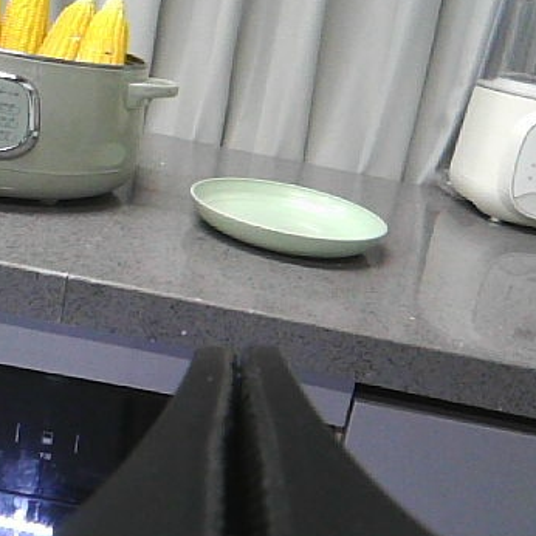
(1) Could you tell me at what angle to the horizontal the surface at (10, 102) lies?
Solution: 81 deg
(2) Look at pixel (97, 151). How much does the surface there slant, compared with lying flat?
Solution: 87 deg
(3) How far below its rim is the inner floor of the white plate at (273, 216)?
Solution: 2.4cm
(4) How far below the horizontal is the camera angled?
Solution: 19 deg
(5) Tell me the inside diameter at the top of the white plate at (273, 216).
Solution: 18.4cm
